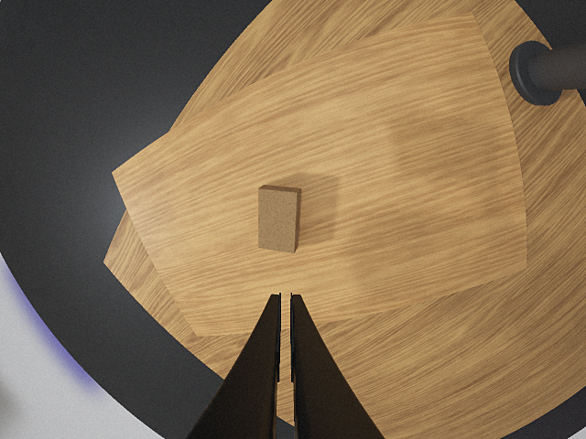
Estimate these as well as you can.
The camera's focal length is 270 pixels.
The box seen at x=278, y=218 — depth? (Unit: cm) 36.5 cm
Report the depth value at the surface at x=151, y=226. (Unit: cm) 45.8 cm
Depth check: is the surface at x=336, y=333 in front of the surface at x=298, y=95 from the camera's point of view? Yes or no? no
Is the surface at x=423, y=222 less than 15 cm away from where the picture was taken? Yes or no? no
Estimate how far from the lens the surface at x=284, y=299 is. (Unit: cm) 43.9 cm
